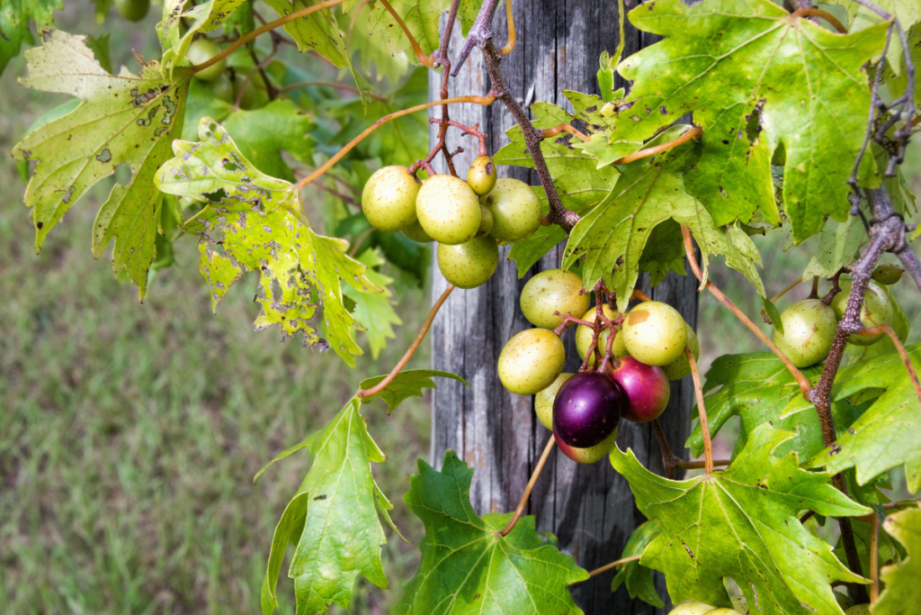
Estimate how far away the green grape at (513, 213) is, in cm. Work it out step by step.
Edges: (512, 178), (512, 242)
Physical size ≈ 2.4 cm
Apparent size = 242 - 178 = 64 px
Focal length ≈ 1480 px
Depth = focal length × physical size / apparent size = 1480 × 2.4 / 64 = 55.5 cm
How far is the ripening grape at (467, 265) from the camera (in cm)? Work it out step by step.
Edges: (437, 259), (498, 259)
Physical size ≈ 2.3 cm
Apparent size = 498 - 437 = 61 px
Depth = focal length × physical size / apparent size = 1480 × 2.3 / 61 = 55.8 cm
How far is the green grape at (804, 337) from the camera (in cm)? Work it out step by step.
Edges: (805, 299), (805, 367)
Physical size ≈ 2.6 cm
Apparent size = 367 - 299 = 68 px
Depth = focal length × physical size / apparent size = 1480 × 2.6 / 68 = 56.6 cm
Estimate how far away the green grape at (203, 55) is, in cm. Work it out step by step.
Edges: (196, 39), (214, 79)
Physical size ≈ 2.2 cm
Apparent size = √((214 - 196)² + (79 - 39)²) = 44 px
Depth = focal length × physical size / apparent size = 1480 × 2.2 / 44 = 74.0 cm
